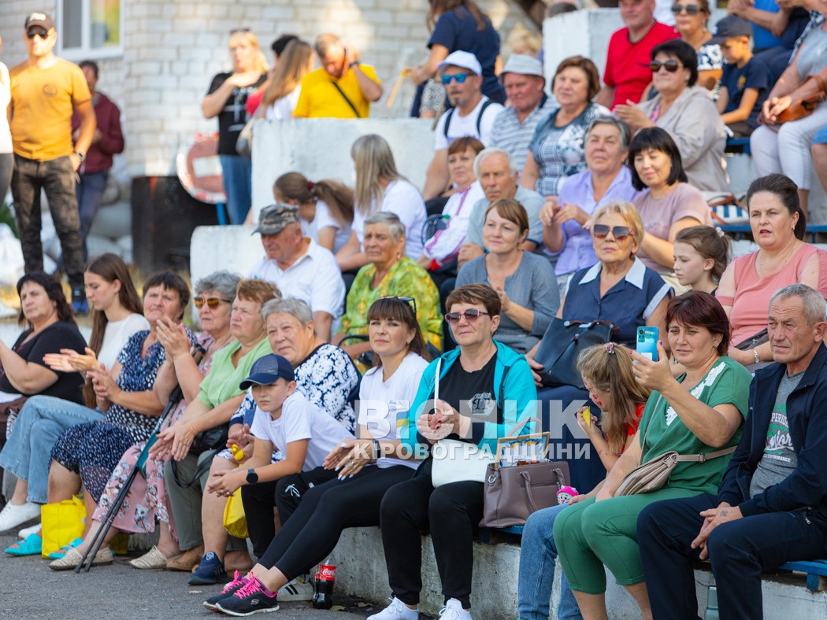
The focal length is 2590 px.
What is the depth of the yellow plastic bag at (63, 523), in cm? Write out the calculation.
Opposite edges: (46, 503), (46, 558)
True size ~ 31.1 cm
Size in the image = 558 - 503 = 55 px
Depth = focal length * true size / size in the image = 2590 * 31.1 / 55 = 1464.5 cm
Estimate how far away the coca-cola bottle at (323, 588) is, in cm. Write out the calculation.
Opposite edges: (326, 561), (321, 609)
True size ~ 22.5 cm
Size in the image = sqrt((326 - 321)**2 + (609 - 561)**2) = 48 px
Depth = focal length * true size / size in the image = 2590 * 22.5 / 48 = 1214.1 cm
